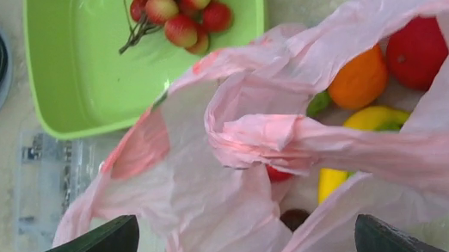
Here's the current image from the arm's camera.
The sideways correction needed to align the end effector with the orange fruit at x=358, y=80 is 103 millimeters to the right.
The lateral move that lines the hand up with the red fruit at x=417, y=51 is 148 millimeters to the right.
